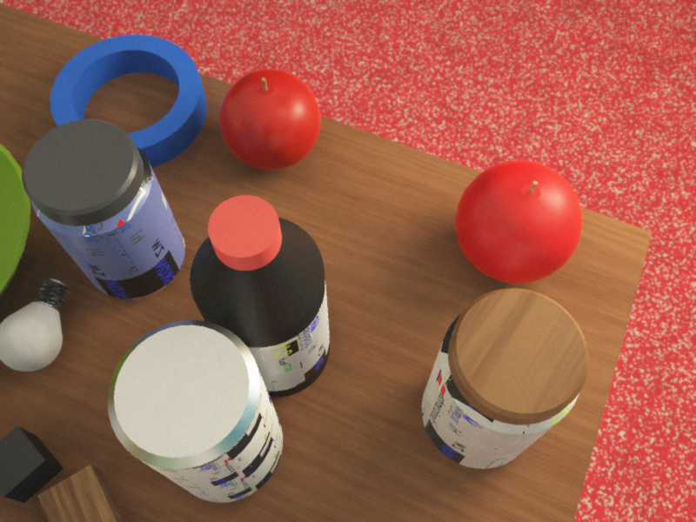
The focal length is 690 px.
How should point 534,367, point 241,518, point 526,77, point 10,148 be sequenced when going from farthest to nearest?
point 526,77 > point 10,148 > point 241,518 > point 534,367

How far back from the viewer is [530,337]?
1.011ft

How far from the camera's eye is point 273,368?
365 mm

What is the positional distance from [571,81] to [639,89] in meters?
0.150

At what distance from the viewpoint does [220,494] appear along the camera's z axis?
1.175 ft

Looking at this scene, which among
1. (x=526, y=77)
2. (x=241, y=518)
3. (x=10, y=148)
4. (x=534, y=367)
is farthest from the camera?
(x=526, y=77)

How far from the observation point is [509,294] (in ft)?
1.041

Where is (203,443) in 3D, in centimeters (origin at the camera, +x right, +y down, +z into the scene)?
(-6.0, 7.6, 28.5)

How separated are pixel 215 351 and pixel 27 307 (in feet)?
0.567

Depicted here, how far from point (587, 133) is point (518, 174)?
1.163m

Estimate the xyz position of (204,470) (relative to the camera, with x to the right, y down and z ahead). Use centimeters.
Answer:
(-6.1, 9.0, 29.5)

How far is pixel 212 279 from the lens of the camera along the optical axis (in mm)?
312

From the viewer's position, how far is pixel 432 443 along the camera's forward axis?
15.96 inches

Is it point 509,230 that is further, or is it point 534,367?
point 509,230

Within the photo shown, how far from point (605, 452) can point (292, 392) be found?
933 millimetres

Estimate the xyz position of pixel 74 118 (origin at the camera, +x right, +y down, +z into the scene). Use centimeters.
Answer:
(-19.1, -9.9, 47.9)

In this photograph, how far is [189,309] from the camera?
44.3 centimetres

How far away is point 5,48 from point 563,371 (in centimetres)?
48.4

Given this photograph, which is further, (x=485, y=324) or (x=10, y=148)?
(x=10, y=148)

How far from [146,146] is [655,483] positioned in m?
1.051

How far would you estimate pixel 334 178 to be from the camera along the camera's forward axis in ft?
1.594

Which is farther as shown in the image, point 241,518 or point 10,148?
point 10,148

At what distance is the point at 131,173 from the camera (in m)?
0.357
